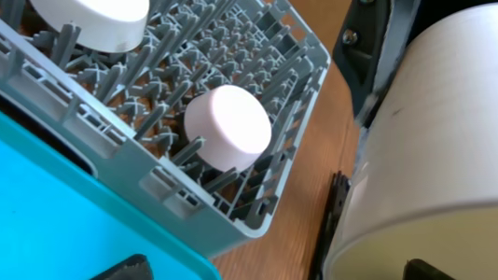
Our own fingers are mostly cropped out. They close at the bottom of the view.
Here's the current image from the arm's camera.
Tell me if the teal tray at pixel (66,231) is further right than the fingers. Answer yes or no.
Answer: no
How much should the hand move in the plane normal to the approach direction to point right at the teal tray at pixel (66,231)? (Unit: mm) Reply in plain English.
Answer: Aligning the claw with the teal tray at pixel (66,231) in the end effector's frame takes 202 mm left and 113 mm down.
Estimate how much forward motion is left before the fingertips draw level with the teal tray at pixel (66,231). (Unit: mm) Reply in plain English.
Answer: The axial distance from the jaws to the teal tray at pixel (66,231) is 158 mm.
